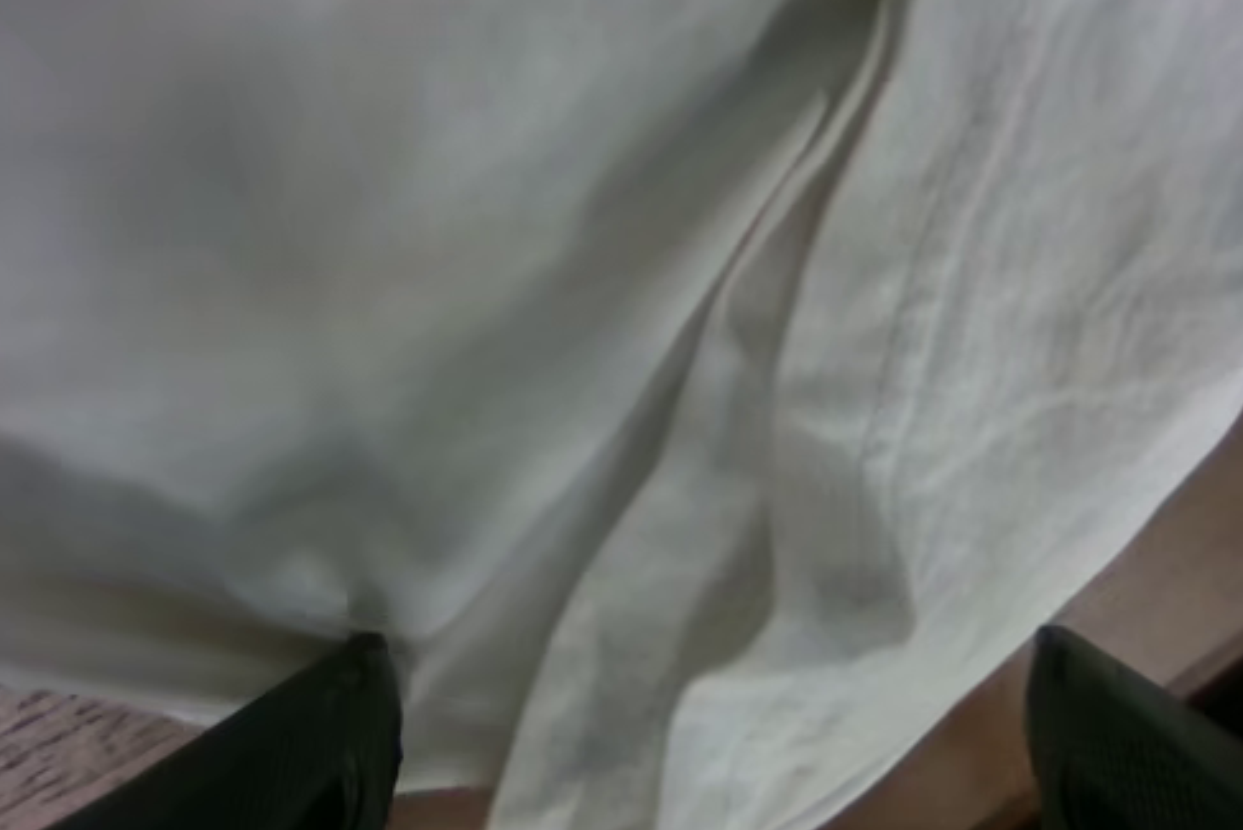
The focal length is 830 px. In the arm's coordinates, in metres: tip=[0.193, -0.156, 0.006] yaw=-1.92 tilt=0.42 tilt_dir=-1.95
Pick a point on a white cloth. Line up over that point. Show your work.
White cloth: at (616, 302)
Spot straight below the gripper: (660, 586)
Error right in the image: about -0.003 m
Error up in the image: about 0.039 m
Image right, in the arm's axes = (cos(yaw), sin(yaw)) = (cos(-1.92), sin(-1.92)) = (-0.342, -0.940)
Image up, in the arm's axes = (-sin(yaw), cos(yaw)) = (0.940, -0.342)
Move = error right * image right + error up * image up = -0.003 * (-0.342, -0.940) + 0.039 * (0.940, -0.342) = (0.038, -0.011) m
New position = tip + move = (0.193, -0.156) + (0.038, -0.011) = (0.231, -0.167) m
Distance to move = sqrt(0.038^2 + (-0.011)^2) = 0.040 m
Lined up already (within 0.02 m)? 0.040 >= 0.02, so no
